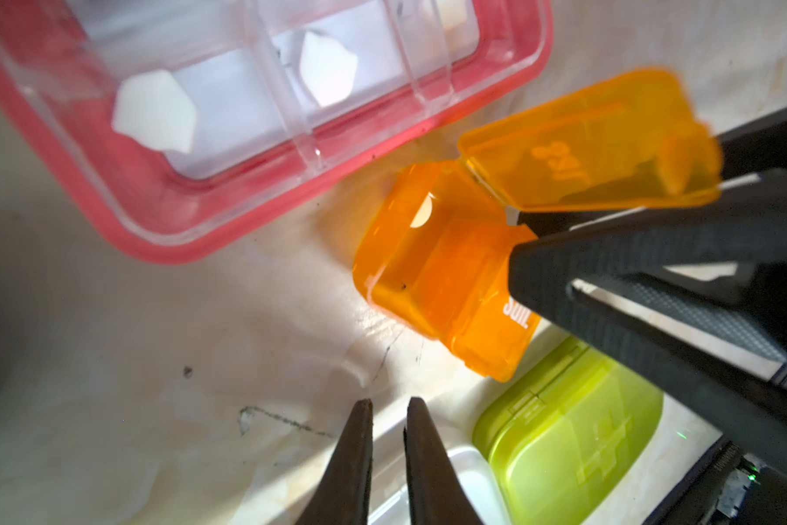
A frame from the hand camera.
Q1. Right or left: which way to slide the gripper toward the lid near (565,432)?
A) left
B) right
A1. B

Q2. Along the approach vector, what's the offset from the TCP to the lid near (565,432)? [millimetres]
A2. 11 millimetres

